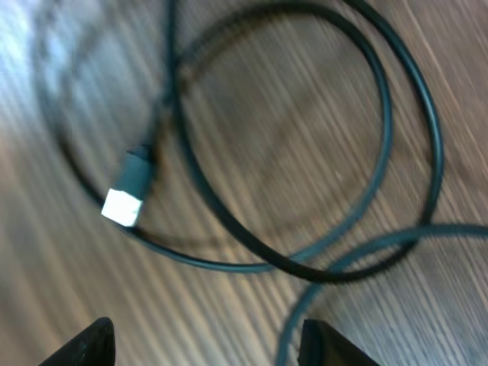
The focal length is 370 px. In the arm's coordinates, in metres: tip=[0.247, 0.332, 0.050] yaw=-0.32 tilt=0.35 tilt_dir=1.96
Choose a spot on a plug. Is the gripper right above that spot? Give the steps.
Plug: pixel (128, 193)
Spot straight below the gripper: (247, 263)
Error right in the picture ≈ -0.052 m
Error up in the picture ≈ 0.028 m
Picture right, in the arm's axes = (cos(yaw), sin(yaw)) = (cos(-0.32), sin(-0.32)) = (0.949, -0.315)
Picture up, in the arm's axes = (-sin(yaw), cos(yaw)) = (0.315, 0.949)
Move = error right * picture right + error up * picture up = -0.052 * (0.949, -0.315) + 0.028 * (0.315, 0.949) = (-0.041, 0.043) m
Target = tip + move = (0.247, 0.332) + (-0.041, 0.043) = (0.206, 0.375) m
Distance to move = sqrt((-0.041)^2 + 0.043^2) = 0.059 m
Lined up (within 0.02 m)? 0.059 >= 0.02, so no
